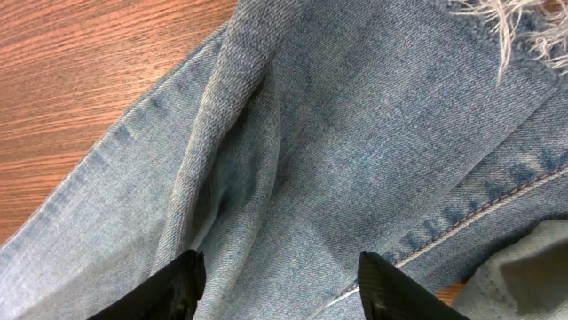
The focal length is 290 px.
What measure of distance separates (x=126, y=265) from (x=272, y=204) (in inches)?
4.21

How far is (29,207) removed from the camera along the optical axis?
192mm

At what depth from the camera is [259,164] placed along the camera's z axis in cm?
13.2

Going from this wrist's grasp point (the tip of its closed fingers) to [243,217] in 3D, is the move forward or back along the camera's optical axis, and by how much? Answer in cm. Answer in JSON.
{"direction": "forward", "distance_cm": 4.4}

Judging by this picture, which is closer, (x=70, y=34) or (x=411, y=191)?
(x=411, y=191)

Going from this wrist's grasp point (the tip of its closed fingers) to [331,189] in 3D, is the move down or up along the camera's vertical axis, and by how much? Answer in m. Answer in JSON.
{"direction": "up", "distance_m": 0.021}

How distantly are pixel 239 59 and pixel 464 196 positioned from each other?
0.346 feet

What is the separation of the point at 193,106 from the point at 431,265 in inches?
5.03

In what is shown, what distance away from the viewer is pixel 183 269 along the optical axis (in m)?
0.078

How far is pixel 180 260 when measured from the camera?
0.081 meters

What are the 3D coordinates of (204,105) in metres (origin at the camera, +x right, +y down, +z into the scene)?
(-0.034, -0.024, 0.128)

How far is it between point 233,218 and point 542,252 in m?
0.125

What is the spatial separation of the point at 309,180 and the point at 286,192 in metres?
0.013

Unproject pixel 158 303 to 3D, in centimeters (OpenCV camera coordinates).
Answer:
(-2.7, 3.2, 6.3)

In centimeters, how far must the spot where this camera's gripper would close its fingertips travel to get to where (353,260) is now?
5.2

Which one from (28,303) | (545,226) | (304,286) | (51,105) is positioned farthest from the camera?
(28,303)

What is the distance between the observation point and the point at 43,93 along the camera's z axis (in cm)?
16.2

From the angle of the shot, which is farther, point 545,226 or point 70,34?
point 70,34

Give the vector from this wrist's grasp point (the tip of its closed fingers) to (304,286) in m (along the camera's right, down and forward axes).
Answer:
(0.012, 0.028, 0.048)

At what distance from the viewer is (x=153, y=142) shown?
0.485ft

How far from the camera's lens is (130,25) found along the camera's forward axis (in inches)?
5.32

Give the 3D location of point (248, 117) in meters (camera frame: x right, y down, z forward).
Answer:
(-0.015, -0.018, 0.129)

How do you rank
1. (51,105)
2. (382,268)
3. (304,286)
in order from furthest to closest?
(51,105)
(304,286)
(382,268)

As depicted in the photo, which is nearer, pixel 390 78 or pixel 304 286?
pixel 390 78

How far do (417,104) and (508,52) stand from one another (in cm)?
3.2

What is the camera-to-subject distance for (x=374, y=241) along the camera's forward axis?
0.417ft

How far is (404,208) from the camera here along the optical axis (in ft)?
0.392
